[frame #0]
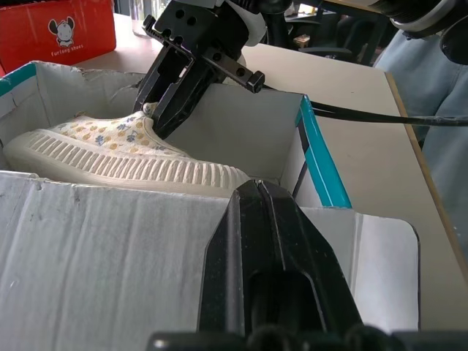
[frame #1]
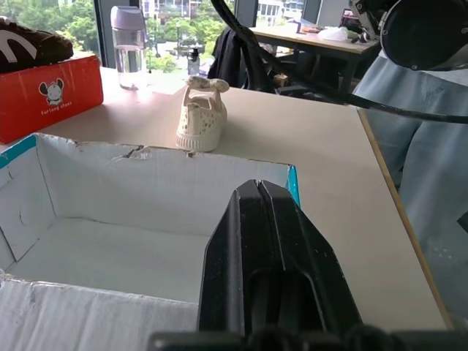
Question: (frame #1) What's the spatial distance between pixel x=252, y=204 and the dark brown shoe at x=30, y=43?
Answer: 18.4 inches

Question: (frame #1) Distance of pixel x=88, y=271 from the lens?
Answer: 8.9 inches

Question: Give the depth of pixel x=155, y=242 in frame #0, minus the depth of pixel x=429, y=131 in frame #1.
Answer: -22.8 inches

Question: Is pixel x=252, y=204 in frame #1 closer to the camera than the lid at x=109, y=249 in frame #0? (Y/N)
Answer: Y

